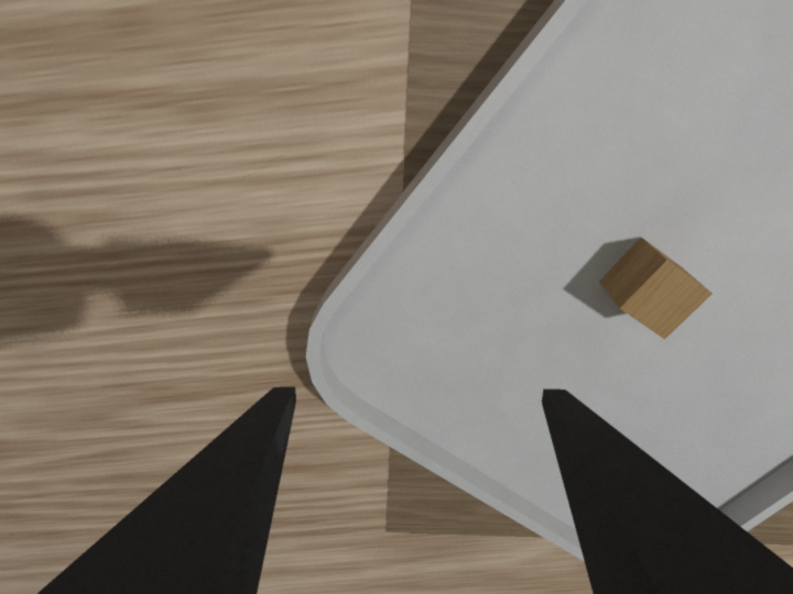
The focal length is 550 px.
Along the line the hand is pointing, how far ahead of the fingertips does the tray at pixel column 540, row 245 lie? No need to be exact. Still 6 inches.
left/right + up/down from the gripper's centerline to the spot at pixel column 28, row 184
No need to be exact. Move 8 inches left and 1 inch up to align with the spot at pixel column 28, row 184.
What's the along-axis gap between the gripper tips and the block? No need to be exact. 5 inches ahead.
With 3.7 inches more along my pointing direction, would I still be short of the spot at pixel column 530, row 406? yes
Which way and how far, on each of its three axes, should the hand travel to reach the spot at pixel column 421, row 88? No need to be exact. 0 inches right, 3 inches up and 6 inches forward, gripper frame.
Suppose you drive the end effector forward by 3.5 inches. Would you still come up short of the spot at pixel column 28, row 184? yes
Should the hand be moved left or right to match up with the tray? I'd say right.
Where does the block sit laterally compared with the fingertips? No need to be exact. 5 inches right, more or less.
